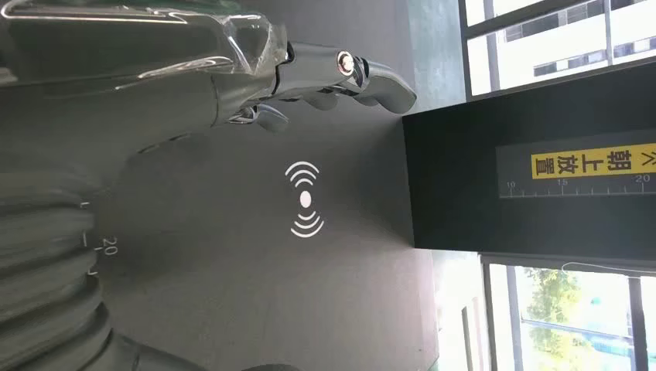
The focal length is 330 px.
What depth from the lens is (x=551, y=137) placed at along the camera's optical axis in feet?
0.646

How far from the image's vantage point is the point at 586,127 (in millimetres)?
185

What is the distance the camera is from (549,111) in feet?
0.645

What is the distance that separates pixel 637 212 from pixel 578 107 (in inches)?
2.51

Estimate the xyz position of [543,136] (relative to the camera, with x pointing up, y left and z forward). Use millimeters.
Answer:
(32, -129, 200)

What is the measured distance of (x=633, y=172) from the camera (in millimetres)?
173

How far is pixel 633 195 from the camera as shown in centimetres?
17.4

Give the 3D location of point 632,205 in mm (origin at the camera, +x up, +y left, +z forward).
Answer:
(-9, -160, 174)

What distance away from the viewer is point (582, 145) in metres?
0.187

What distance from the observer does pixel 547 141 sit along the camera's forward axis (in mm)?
199

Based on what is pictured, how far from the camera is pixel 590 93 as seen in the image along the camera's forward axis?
0.600ft

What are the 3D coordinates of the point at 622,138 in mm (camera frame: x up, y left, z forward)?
(27, -156, 175)

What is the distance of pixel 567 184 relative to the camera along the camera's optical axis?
0.635 ft
